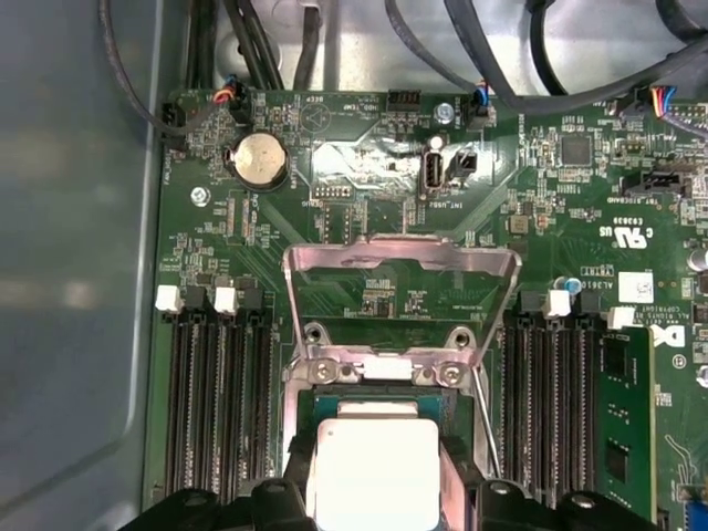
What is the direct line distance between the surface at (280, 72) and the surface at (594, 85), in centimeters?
13.5cm
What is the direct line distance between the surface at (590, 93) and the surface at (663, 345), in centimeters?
9.9cm
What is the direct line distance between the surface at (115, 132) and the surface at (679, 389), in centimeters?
22.2cm
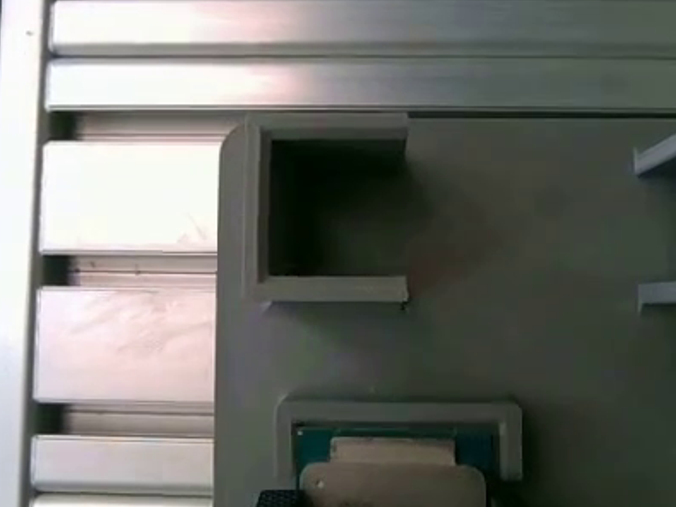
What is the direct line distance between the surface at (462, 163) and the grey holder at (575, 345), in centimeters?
5.4cm
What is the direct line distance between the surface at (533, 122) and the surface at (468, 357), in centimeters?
6.3cm
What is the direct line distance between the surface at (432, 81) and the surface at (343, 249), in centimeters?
5.2cm
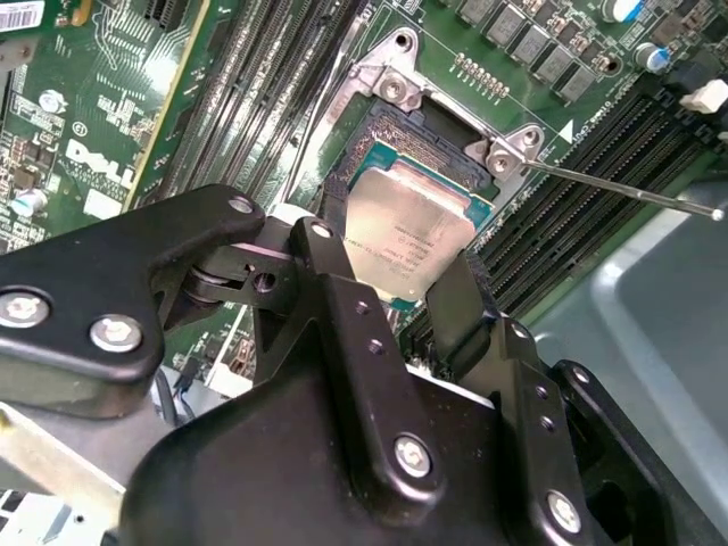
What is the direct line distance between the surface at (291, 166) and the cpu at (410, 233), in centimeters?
5.3cm
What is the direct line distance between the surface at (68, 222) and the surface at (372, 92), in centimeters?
13.6cm
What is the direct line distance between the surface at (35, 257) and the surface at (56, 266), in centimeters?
0.3cm
